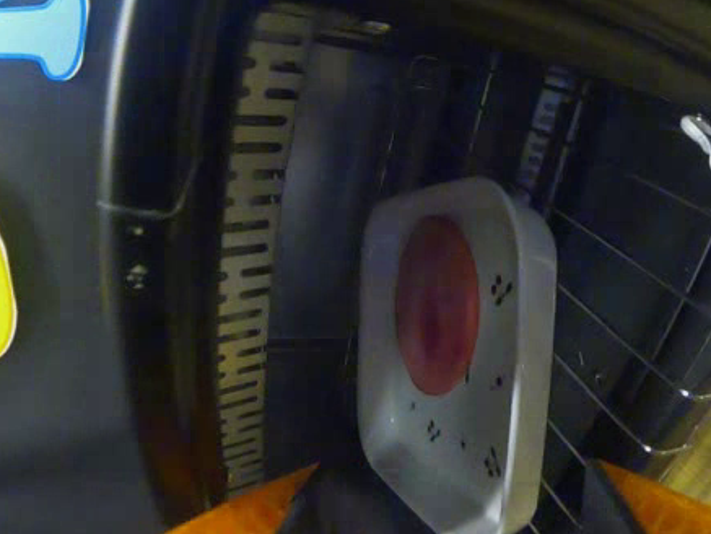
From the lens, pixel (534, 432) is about 16.1 centimeters away.
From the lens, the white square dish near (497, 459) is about 16.8 centimeters away.
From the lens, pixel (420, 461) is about 22.6 centimeters away.
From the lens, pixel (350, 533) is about 23.3 centimeters away.
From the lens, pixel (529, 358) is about 16.1 centimeters away.
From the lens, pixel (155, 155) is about 7.9 centimeters away.
